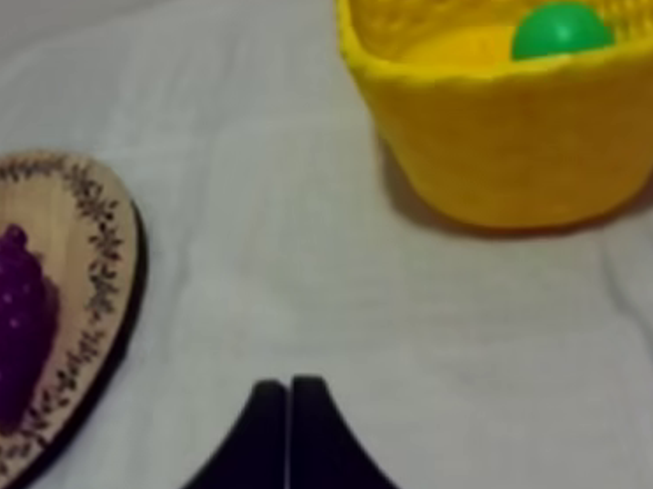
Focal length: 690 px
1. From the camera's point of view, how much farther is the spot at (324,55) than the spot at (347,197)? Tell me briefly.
Approximately 111 millimeters.
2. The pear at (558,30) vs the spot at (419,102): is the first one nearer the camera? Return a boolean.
false
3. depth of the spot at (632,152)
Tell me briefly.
That's 303 millimeters.
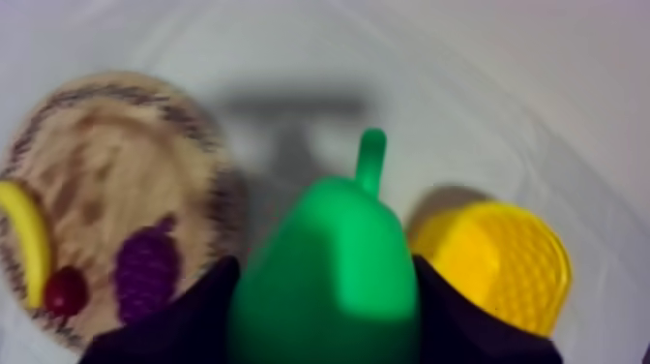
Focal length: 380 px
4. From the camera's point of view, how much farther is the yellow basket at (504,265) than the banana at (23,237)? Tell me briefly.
Approximately 128 millimeters.
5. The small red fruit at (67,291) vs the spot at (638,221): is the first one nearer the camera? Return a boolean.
true
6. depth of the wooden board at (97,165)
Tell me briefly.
That's 347 millimeters.
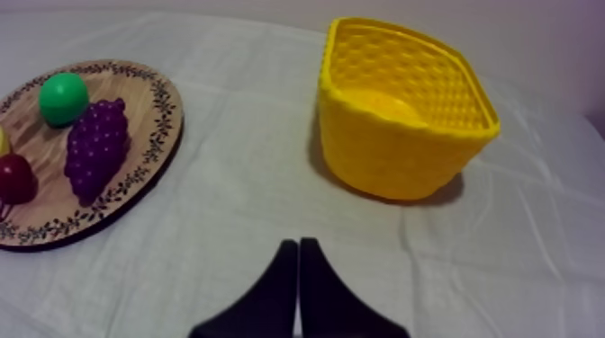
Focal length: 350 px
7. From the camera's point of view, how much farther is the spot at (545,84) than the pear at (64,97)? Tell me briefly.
Approximately 312 millimeters.
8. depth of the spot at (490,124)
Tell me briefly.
That's 322 millimeters.
